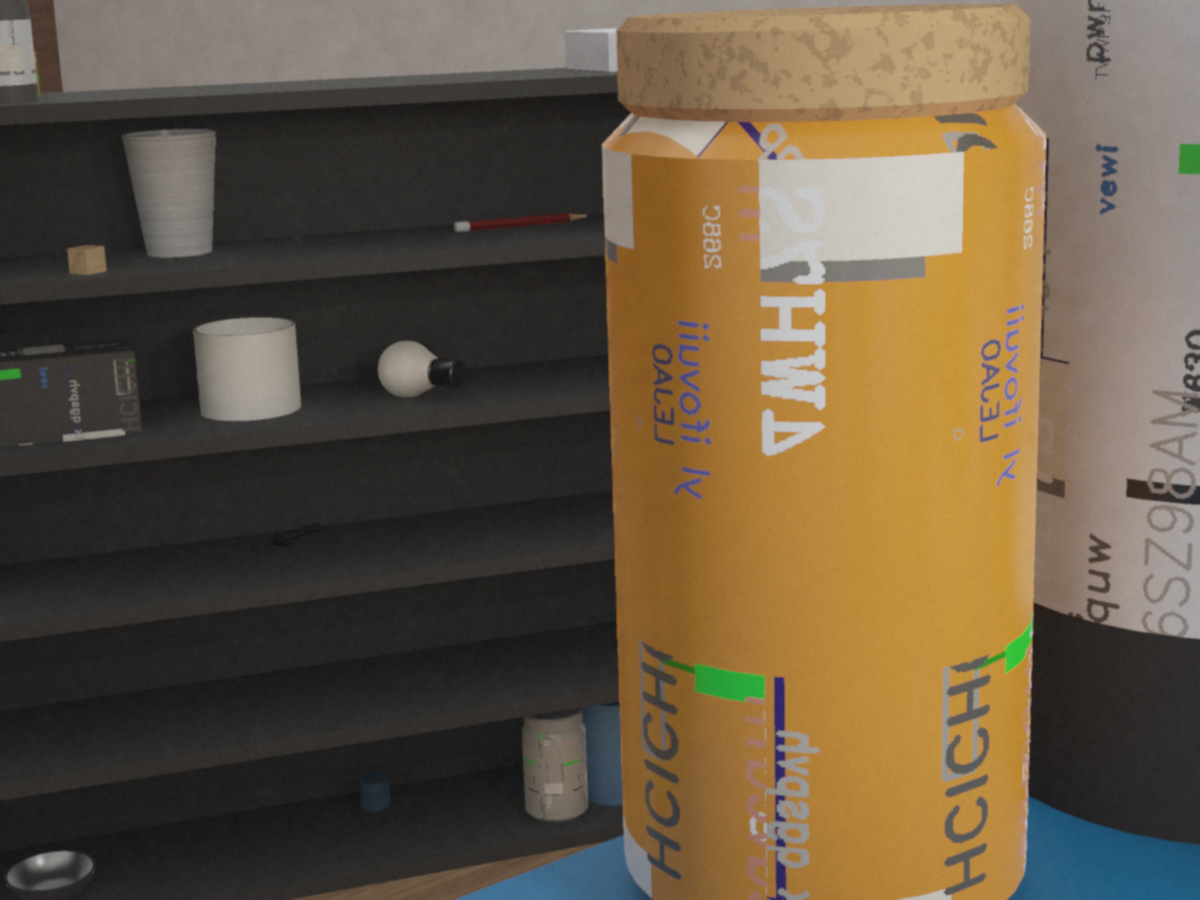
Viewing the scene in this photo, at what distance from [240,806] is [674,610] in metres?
1.654

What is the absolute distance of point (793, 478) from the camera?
27.5cm

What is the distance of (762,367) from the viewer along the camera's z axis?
0.892ft

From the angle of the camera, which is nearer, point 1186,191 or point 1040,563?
point 1186,191

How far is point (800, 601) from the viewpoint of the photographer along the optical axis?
0.917 ft

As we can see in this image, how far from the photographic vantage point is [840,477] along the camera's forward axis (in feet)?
0.898

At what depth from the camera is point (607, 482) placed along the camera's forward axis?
191.6cm

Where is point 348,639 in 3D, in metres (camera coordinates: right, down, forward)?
(-0.256, 0.193, 1.863)

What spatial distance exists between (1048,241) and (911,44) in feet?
0.262

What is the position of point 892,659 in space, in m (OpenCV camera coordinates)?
(0.045, 0.032, 0.282)

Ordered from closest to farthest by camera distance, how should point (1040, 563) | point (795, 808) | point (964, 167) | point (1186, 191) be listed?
point (964, 167), point (795, 808), point (1186, 191), point (1040, 563)

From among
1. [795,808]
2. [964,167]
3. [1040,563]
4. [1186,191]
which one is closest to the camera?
[964,167]

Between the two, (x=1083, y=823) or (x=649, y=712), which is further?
(x=1083, y=823)

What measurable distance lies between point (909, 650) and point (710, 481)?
0.132 feet

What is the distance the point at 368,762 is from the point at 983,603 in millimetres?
1669

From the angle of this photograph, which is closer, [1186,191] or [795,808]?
[795,808]

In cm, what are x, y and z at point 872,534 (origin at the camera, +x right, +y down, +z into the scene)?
(4.1, 1.3, 27.6)

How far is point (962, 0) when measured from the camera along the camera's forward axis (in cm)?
327.1

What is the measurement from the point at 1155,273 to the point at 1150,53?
37 mm

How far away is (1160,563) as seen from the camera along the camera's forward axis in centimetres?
32.7

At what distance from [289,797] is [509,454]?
418mm

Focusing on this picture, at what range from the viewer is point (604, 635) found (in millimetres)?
1914

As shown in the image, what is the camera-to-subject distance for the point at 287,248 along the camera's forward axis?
5.479 feet
